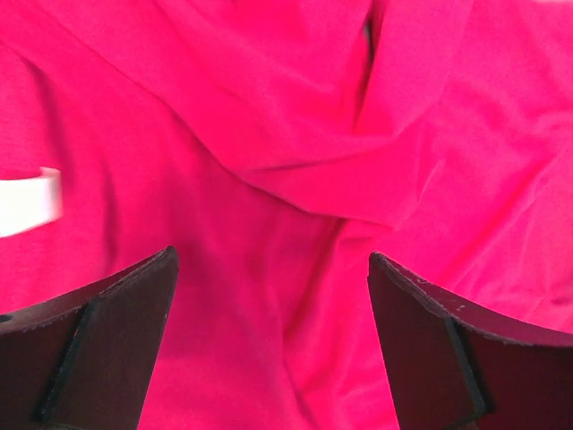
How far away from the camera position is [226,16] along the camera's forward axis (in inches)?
6.48

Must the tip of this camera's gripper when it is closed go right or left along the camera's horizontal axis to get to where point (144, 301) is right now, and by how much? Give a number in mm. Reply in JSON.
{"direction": "left", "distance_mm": 41}

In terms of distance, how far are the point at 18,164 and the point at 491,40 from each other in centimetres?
31.2

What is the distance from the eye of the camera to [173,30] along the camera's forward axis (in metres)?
0.159

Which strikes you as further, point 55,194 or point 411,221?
point 411,221

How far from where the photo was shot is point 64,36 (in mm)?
155

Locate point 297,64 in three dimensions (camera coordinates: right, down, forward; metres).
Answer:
(0.007, -0.079, 0.182)

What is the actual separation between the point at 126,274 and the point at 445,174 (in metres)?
0.239

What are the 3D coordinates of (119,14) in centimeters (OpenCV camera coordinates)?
(-7.3, -8.9, 15.2)

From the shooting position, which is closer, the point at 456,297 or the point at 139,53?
the point at 456,297

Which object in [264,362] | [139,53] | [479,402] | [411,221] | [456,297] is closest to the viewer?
[479,402]

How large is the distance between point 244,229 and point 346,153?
0.240 ft

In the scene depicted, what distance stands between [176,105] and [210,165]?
0.036 meters

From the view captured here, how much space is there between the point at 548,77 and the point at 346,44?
22.0 cm

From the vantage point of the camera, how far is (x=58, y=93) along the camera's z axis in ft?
0.529

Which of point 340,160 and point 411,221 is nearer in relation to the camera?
point 340,160

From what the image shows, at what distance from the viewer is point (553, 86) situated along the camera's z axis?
0.304 metres

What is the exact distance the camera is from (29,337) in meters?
0.065

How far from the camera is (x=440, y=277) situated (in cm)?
28.1

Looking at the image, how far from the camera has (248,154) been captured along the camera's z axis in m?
0.183

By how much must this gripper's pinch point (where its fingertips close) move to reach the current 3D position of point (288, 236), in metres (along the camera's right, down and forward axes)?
(0.008, -0.005, 0.074)

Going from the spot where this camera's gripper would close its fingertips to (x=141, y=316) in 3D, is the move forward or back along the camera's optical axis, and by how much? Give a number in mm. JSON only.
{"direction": "back", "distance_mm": 35}

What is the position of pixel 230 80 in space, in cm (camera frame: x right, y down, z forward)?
(-2.6, -6.5, 16.5)

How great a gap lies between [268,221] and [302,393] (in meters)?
0.125

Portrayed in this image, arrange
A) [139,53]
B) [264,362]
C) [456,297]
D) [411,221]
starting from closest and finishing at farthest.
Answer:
[456,297]
[139,53]
[264,362]
[411,221]

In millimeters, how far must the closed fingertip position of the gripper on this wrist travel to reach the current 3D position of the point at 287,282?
83

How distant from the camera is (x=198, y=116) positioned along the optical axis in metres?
0.174
